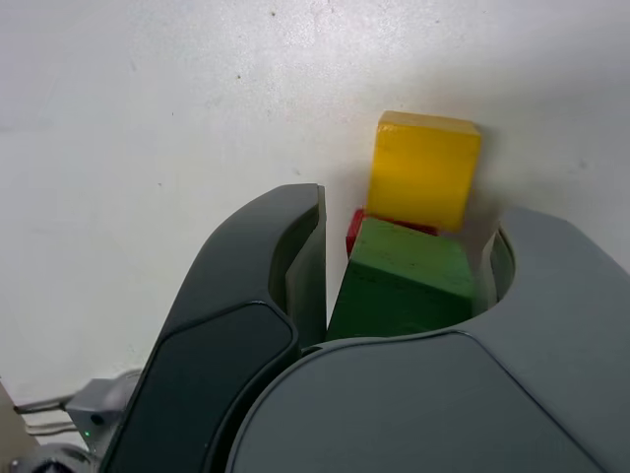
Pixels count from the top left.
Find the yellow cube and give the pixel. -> <423, 168>
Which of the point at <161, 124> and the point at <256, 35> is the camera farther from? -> The point at <161, 124>
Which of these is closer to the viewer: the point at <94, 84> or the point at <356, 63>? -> The point at <356, 63>
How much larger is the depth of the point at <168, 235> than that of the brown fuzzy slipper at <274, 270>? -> No brown fuzzy slipper in this image
